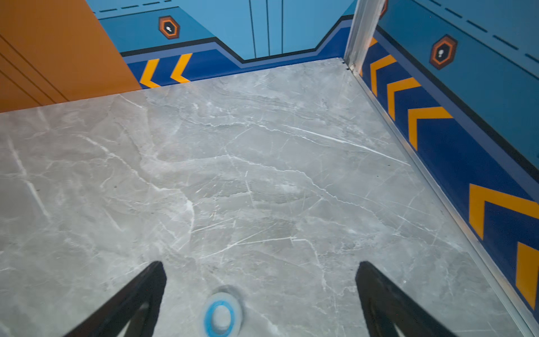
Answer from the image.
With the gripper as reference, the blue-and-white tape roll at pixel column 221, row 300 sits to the left.
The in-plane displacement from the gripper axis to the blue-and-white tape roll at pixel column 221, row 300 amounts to 1.9 inches to the left and 6.3 inches down.
